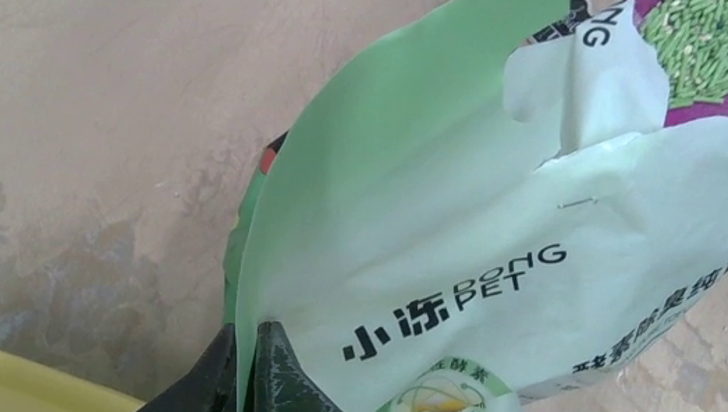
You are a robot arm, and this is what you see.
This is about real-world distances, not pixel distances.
range point column 6, row 68 to point column 561, row 124 - 35 cm
spatial distance point column 269, row 401 to point column 389, row 375 - 10 cm
distant one of point column 561, row 124, point column 6, row 68 - Point column 6, row 68
point column 173, row 203-point column 389, row 375 closer to camera - Point column 389, row 375
point column 269, row 401 distance from viewpoint - 9 cm
farther one between point column 233, row 409 and point column 196, row 283 - Point column 196, row 283
Distance (point column 173, row 203, point column 233, row 409) - 29 cm
